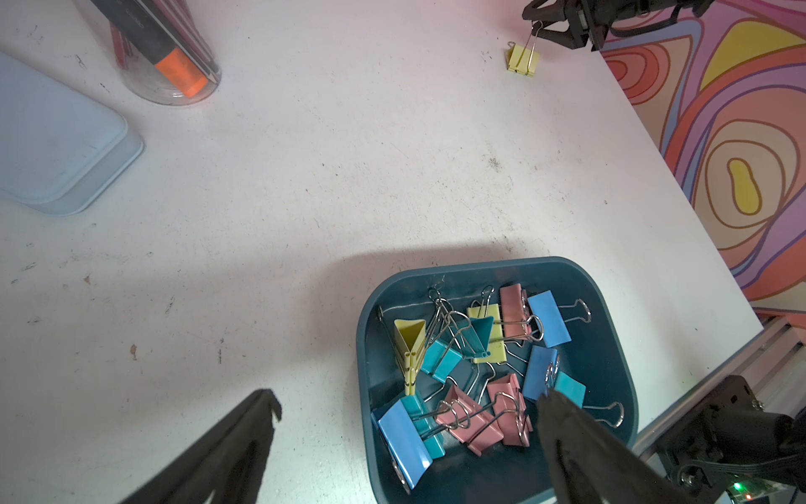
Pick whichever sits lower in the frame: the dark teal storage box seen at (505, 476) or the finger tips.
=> The dark teal storage box seen at (505, 476).
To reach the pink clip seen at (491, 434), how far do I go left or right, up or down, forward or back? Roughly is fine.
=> 3 inches to the right, 6 inches down, 3 inches forward.
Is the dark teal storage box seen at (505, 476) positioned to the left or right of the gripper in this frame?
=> Right.
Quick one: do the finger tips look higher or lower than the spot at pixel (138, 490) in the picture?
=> Higher.
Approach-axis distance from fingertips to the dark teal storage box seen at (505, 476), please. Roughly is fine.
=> 2 inches.
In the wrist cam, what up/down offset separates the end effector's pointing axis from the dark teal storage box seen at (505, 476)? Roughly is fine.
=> 6 inches down.
